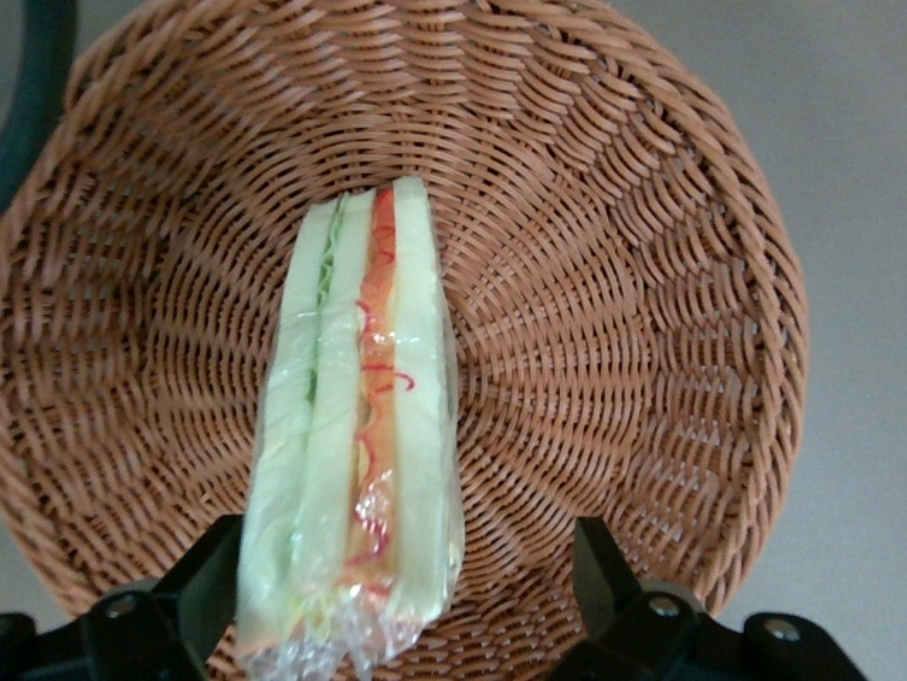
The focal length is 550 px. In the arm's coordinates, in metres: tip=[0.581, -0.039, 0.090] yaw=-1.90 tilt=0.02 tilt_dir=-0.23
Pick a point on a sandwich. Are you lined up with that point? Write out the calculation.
Sandwich: at (362, 427)
Where the gripper would land: (416, 524)
Gap right in the picture ~ -0.013 m
Gap up in the picture ~ 0.035 m
Picture right, in the arm's axes = (cos(yaw), sin(yaw)) = (cos(-1.90), sin(-1.90)) = (-0.323, -0.946)
Picture up, in the arm's axes = (-sin(yaw), cos(yaw)) = (0.946, -0.323)
Move = gap right * picture right + gap up * picture up = -0.013 * (-0.323, -0.946) + 0.035 * (0.946, -0.323) = (0.037, 0.001) m
New position = tip + move = (0.581, -0.039) + (0.037, 0.001) = (0.618, -0.038) m
Length of the move = sqrt(0.037**2 + 0.001**2) = 0.037 m
Lined up (within 0.02 m)? 0.037 >= 0.02, so no
